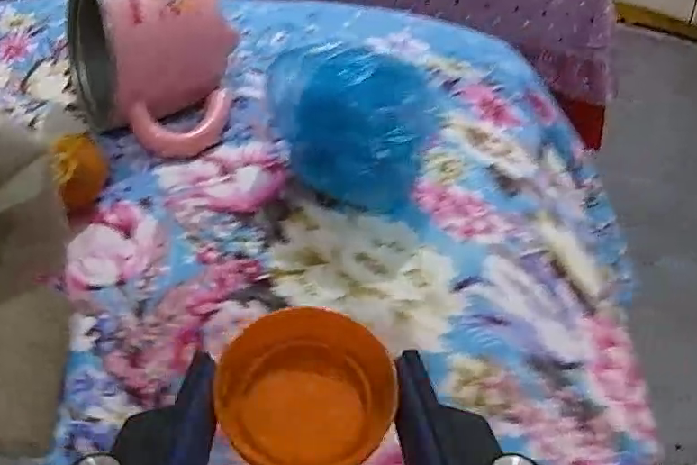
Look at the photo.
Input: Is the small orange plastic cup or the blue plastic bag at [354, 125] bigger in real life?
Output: the blue plastic bag
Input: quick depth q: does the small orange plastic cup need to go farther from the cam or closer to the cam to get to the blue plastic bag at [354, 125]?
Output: farther
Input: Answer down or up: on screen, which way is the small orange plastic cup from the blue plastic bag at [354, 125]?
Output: down
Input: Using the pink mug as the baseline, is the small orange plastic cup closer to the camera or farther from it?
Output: closer
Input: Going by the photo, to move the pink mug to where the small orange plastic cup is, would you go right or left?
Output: right
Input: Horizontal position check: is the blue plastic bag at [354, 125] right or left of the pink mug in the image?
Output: right
